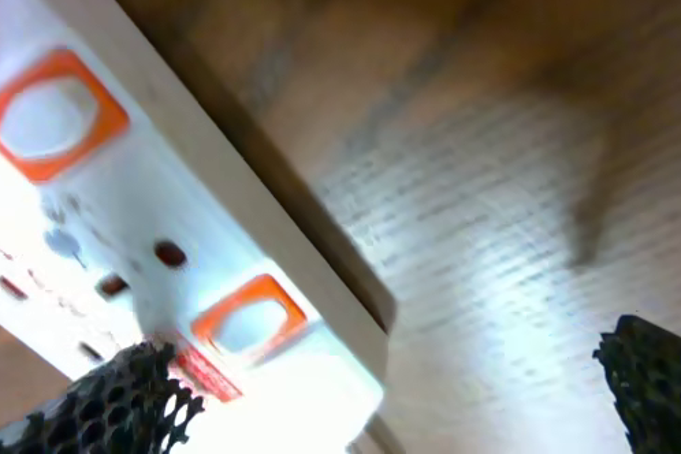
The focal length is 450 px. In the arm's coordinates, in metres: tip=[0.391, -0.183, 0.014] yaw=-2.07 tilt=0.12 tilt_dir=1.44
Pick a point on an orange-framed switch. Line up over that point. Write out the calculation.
Orange-framed switch: pixel (252, 320)
Going straight down, the gripper lands at: (380, 294)
Error right in the picture: about -0.025 m
Error up in the picture: about 0.008 m (measured parallel to the ground, though from here the point appears below the landing spot)
Picture right, in the arm's axes = (cos(yaw), sin(yaw)) = (cos(-2.07), sin(-2.07)) = (-0.479, -0.878)
Picture up, in the arm's axes = (-sin(yaw), cos(yaw)) = (0.878, -0.479)
Move = error right * picture right + error up * picture up = -0.025 * (-0.479, -0.878) + 0.008 * (0.878, -0.479) = (0.019, 0.018) m
New position = tip + move = (0.391, -0.183) + (0.019, 0.018) = (0.410, -0.165) m
Distance to move = sqrt(0.019^2 + 0.018^2) = 0.026 m
Lined up before the move (within 0.02 m)? 0.026 >= 0.02, so no
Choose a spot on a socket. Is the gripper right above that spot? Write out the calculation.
Socket: pixel (141, 194)
Going straight down, the gripper lands at: (380, 294)
Error right in the picture: about -0.043 m
Error up in the picture: about 0.038 m
Picture right, in the arm's axes = (cos(yaw), sin(yaw)) = (cos(-2.07), sin(-2.07)) = (-0.479, -0.878)
Picture up, in the arm's axes = (-sin(yaw), cos(yaw)) = (0.878, -0.479)
Move = error right * picture right + error up * picture up = -0.043 * (-0.479, -0.878) + 0.038 * (0.878, -0.479) = (0.054, 0.020) m
New position = tip + move = (0.391, -0.183) + (0.054, 0.020) = (0.445, -0.163) m
Distance to move = sqrt(0.054^2 + 0.020^2) = 0.058 m
Lined up (within 0.02 m)? 0.058 >= 0.02, so no
